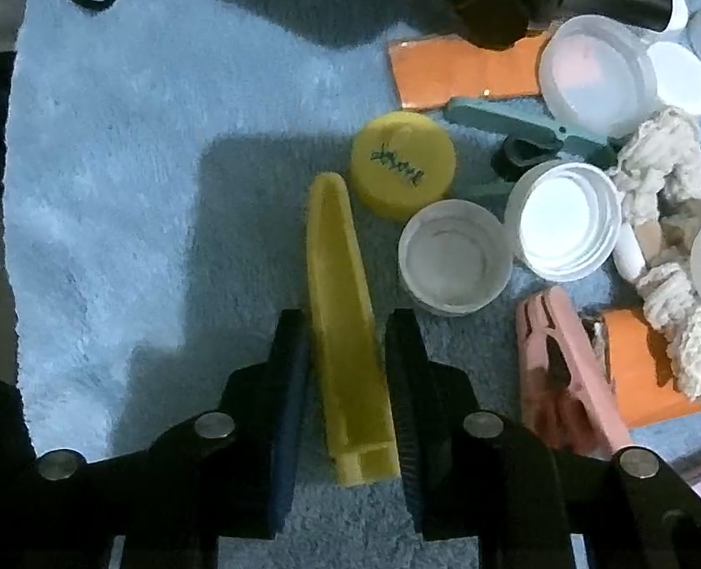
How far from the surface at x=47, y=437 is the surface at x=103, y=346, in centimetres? approximately 3.5 centimetres
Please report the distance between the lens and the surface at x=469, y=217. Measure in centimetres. approximately 12.9 centimetres
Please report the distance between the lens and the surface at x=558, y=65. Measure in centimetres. approximately 13.5 centimetres
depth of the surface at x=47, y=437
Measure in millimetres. approximately 130 millimetres
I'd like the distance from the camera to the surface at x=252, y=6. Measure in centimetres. approximately 15.9 centimetres
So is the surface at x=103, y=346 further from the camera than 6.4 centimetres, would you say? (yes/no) yes
